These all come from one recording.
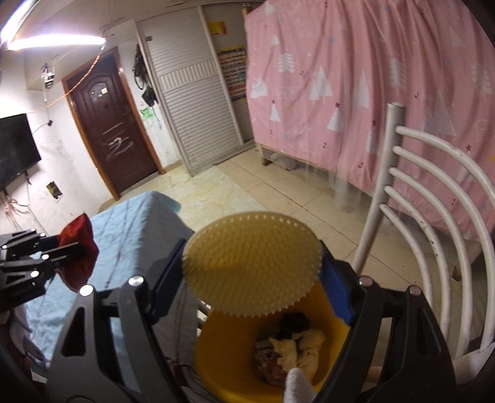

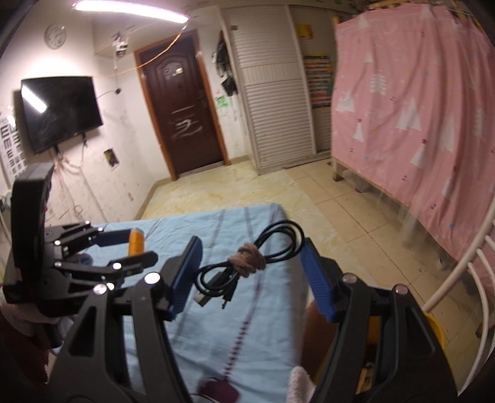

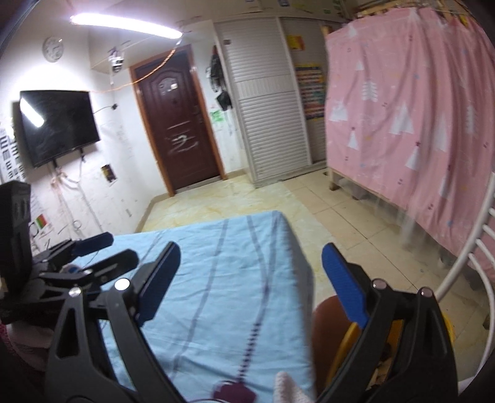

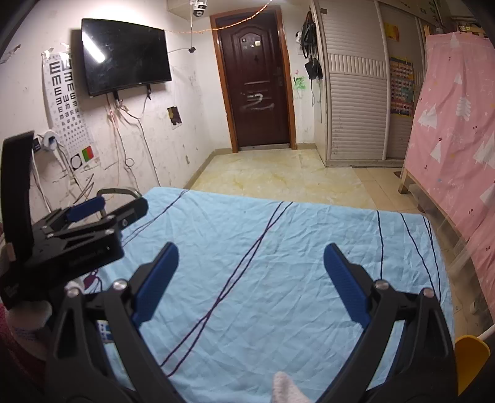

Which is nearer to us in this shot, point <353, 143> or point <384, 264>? Point <384, 264>
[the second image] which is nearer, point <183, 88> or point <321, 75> Point <321, 75>
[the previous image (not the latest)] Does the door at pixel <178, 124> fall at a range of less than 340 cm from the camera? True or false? True
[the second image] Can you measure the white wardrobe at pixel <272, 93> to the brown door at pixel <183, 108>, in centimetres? 128.9 cm
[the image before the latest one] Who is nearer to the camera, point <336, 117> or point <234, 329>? Point <234, 329>
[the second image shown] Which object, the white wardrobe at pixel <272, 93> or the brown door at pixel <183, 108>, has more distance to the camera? The brown door
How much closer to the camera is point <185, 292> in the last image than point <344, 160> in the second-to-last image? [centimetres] 125.7 cm
